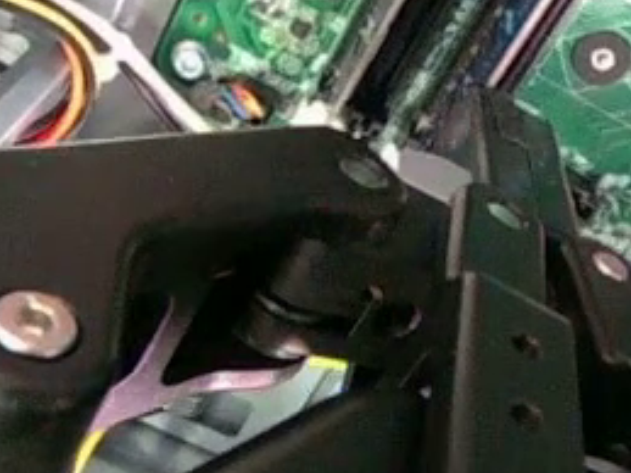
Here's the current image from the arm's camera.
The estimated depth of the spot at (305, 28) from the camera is 19.9 centimetres.
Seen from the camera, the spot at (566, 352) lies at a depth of 9.6 centimetres.
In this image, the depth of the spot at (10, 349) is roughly 7.4 centimetres.
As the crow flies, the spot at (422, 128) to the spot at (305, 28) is 3.2 centimetres.
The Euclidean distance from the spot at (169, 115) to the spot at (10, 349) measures 13.5 centimetres.
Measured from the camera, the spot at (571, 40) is 19.2 centimetres away.
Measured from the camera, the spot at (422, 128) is 20.2 centimetres away.
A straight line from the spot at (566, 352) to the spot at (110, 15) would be 14.3 centimetres long.
